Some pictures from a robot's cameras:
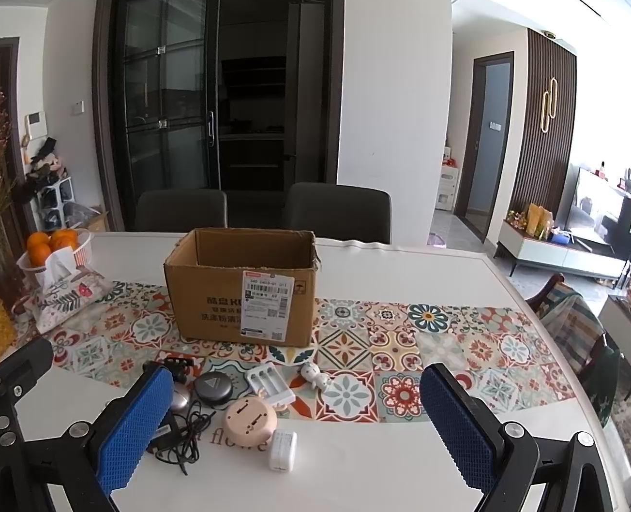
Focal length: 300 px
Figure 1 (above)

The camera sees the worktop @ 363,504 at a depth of 26cm.
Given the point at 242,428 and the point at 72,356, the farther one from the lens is the point at 72,356.
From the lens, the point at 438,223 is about 334cm away.
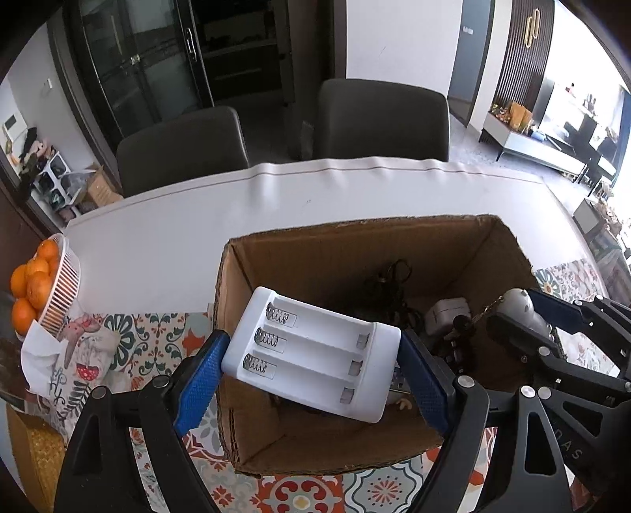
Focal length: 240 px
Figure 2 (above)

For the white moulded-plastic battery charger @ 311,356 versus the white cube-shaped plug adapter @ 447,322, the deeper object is the white cube-shaped plug adapter.
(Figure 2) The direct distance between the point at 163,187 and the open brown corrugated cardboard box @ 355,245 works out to 49cm.
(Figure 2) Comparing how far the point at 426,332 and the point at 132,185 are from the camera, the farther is the point at 132,185.
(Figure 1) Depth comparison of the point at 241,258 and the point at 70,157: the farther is the point at 70,157.
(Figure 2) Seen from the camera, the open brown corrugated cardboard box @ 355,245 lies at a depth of 18cm.
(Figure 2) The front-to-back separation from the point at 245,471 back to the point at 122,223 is 32cm.
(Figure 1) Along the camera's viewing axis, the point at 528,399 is 39cm out.
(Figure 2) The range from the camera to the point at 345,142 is 58cm.
